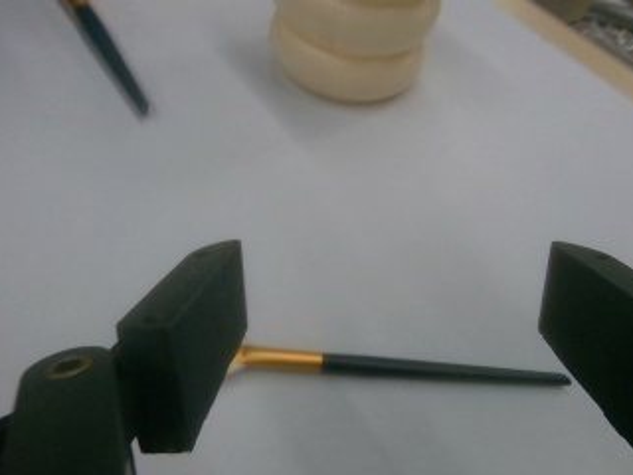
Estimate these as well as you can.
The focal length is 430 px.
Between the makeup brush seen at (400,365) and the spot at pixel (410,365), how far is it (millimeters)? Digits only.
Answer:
4
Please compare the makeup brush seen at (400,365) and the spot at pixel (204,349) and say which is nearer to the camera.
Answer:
spot at pixel (204,349)
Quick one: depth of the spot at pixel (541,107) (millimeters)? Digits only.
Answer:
298
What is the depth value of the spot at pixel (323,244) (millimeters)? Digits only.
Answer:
210
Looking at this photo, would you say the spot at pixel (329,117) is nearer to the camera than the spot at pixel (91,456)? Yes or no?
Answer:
No.
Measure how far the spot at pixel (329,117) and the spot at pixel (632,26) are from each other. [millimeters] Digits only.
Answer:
2185
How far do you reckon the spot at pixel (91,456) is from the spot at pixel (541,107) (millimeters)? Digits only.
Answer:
334
